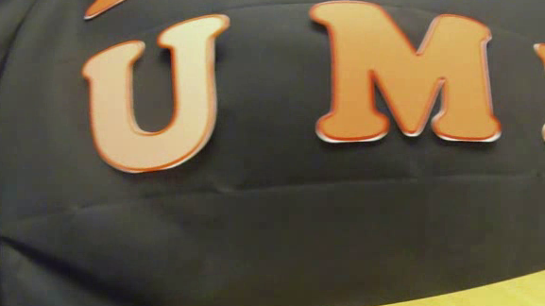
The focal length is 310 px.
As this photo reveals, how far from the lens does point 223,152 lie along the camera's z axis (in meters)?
0.55

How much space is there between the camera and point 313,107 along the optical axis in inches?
20.95

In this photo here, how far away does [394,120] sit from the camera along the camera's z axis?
1.709ft

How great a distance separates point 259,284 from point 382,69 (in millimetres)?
523

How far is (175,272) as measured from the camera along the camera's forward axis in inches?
21.70

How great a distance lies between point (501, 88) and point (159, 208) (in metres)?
0.75

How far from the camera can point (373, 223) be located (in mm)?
526

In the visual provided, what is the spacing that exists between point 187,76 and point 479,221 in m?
0.67

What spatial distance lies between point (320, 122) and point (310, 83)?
83 millimetres

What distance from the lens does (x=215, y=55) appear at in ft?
1.77

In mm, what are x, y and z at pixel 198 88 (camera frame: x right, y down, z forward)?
(-136, -140, 539)

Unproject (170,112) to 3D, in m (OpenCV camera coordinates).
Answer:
(-0.192, -0.094, 0.550)

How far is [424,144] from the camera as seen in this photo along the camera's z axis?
1.709ft

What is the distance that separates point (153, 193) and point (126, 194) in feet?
0.21

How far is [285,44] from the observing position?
1.738ft

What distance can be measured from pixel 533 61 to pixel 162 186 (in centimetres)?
87.6

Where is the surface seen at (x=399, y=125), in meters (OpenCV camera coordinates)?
(0.226, -0.067, 0.519)

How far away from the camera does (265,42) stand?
1.746 feet
